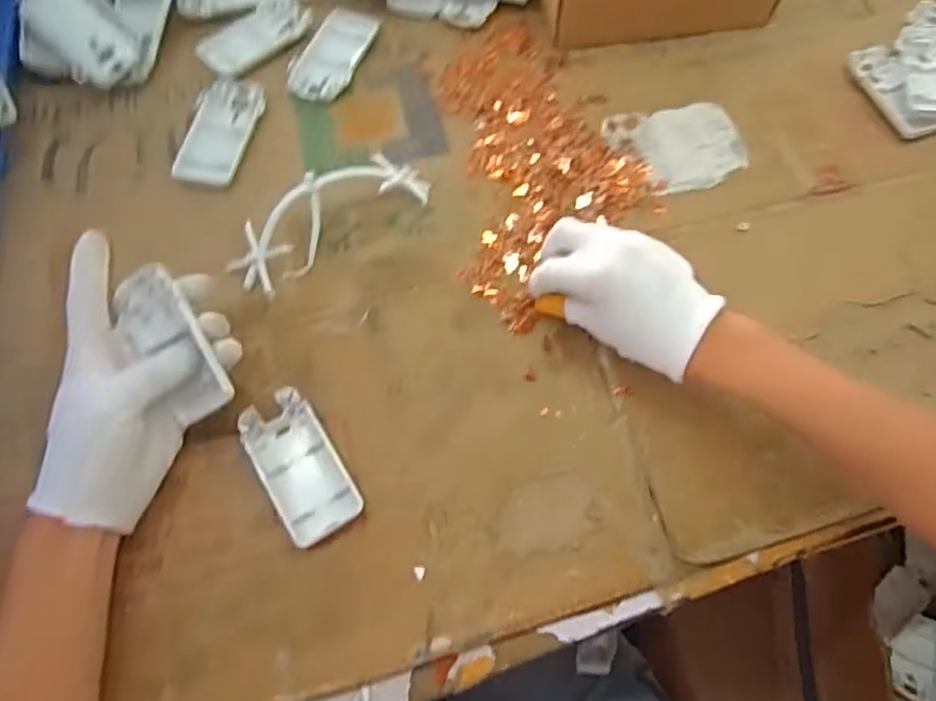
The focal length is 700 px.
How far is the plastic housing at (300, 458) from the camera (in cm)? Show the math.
Edges: (250, 406), (324, 539)
Actual size ≈ 9.8 cm
Apparent size = sqrt((324 - 250)^2 + (539 - 406)^2) = 152 px
Distance from the camera = focal length * actual size / apparent size = 700 * 9.8 / 152 = 45.1 cm
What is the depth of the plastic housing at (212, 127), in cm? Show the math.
Edges: (242, 81), (199, 186)
Actual size ≈ 9.0 cm
Apparent size = sqrt((242 - 199)^2 + (186 - 81)^2) = 113 px
Distance from the camera = focal length * actual size / apparent size = 700 * 9.0 / 113 = 55.8 cm
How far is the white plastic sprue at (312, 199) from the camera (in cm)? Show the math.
Edges: (230, 272), (406, 166)
Actual size ≈ 15.0 cm
Apparent size = sqrt((406 - 230)^2 + (272 - 166)^2) = 205 px
Distance from the camera = focal length * actual size / apparent size = 700 * 15.0 / 205 = 51.2 cm
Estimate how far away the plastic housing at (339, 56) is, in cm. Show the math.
Edges: (356, 12), (304, 102)
Actual size ≈ 8.9 cm
Apparent size = sqrt((356 - 304)^2 + (102 - 12)^2) = 104 px
Distance from the camera = focal length * actual size / apparent size = 700 * 8.9 / 104 = 59.9 cm
